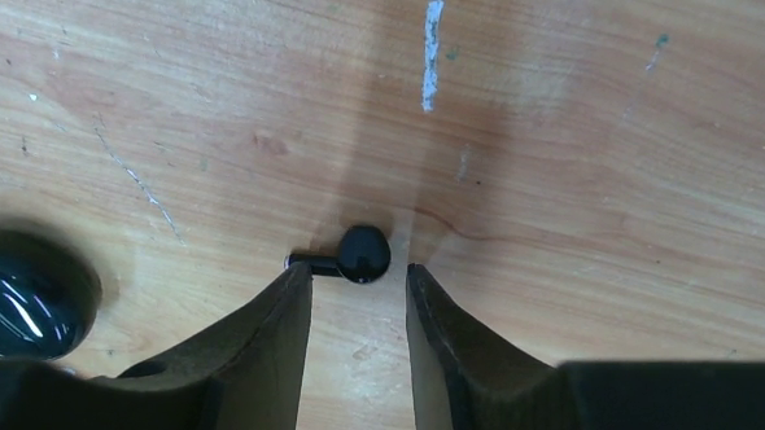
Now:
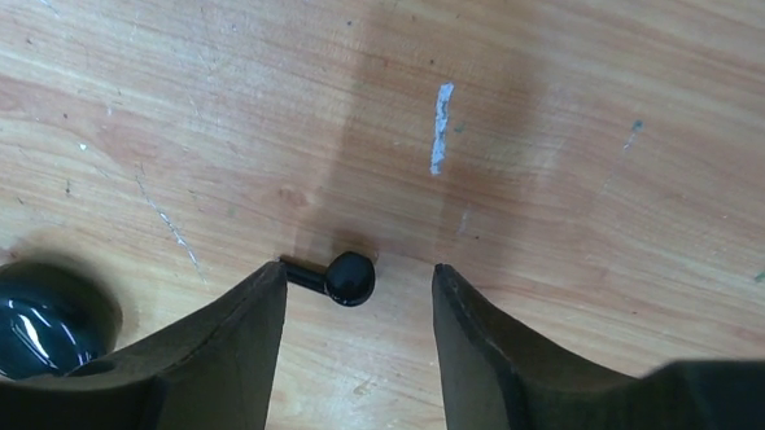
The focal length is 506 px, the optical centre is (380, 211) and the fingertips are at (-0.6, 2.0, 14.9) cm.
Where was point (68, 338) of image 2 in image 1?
[42, 311]
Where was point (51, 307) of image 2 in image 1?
[21, 278]
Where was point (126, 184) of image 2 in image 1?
[86, 138]
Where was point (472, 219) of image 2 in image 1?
[472, 161]
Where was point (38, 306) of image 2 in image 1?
[7, 277]
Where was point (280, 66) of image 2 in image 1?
out of view
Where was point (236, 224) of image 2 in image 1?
[210, 178]
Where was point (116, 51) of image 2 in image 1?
out of view
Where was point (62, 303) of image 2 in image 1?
[34, 274]
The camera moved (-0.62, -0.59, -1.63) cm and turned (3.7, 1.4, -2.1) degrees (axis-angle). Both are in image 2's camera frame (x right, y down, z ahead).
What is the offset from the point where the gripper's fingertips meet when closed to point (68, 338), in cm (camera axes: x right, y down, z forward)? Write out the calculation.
Same point in image 1: (42, 311)
Lens distortion: small
Corrected for the turn = (42, 311) rotated by (-3.7, -1.4, 2.1) degrees = (15, 334)
Disparity in x = 15 - 68 = -53 px
Pixels from centre = 15 - 380 = -365 px
Depth = (focal length * move right - pixels from centre * move ahead) / disparity = (506 * (-0.62) - (-365) * (-1.63)) / (-53) = (-313.72 - 594.95) / (-53) = -908.67 / (-53) = 17.1 cm
Right of the camera = (x - centre x) * depth / focal length = (68 - 380) * 17.1 / 506 = -10.5 cm
Down from the camera = (y - centre y) * depth / focal length = (338 - 211) * 17.1 / 506 = 4.3 cm
From the fingertips = (right, down, depth) - fingertips = (-10.5, 4.3, 17.1) - (-0.6, 2.0, 14.9) = (-9.9, 2.3, 2.2) cm
Between the fingers? no
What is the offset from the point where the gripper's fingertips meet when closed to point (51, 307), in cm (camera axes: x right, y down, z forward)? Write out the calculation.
Same point in image 1: (21, 278)
Lens distortion: small
Corrected for the turn = (21, 278) rotated by (-3.7, -1.4, 2.1) degrees = (-5, 299)
Disparity in x = -5 - 51 = -56 px
Pixels from centre = -5 - 380 = -385 px
Depth = (focal length * move right - pixels from centre * move ahead) / disparity = (506 * (-0.62) - (-385) * (-1.63)) / (-56) = (-313.72 - 627.55) / (-56) = -941.27 / (-56) = 16.8 cm
Right of the camera: about -11.1 cm
Down from the camera: about 3.2 cm
From the fingertips = (right, down, depth) - fingertips = (-11.1, 3.2, 16.8) - (-0.6, 2.0, 14.9) = (-10.5, 1.2, 1.9) cm
Between the fingers? no
